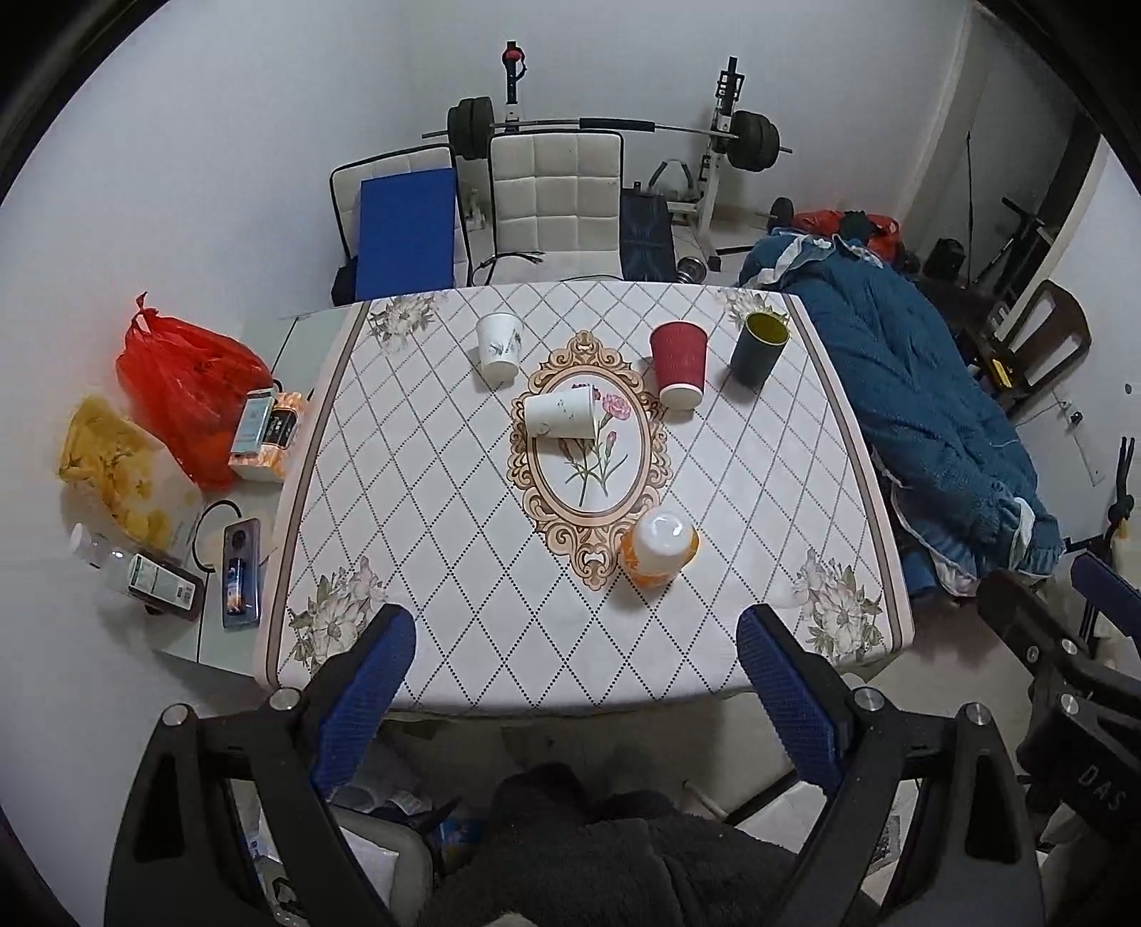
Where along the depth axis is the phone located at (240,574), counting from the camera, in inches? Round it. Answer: 18in
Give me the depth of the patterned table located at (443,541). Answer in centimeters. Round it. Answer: 51cm
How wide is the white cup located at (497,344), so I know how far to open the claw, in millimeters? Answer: 63mm
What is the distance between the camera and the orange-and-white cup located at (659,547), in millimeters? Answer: 418mm
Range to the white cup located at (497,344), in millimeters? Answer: 585mm
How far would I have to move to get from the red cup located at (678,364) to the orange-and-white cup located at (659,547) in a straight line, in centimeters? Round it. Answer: 27cm
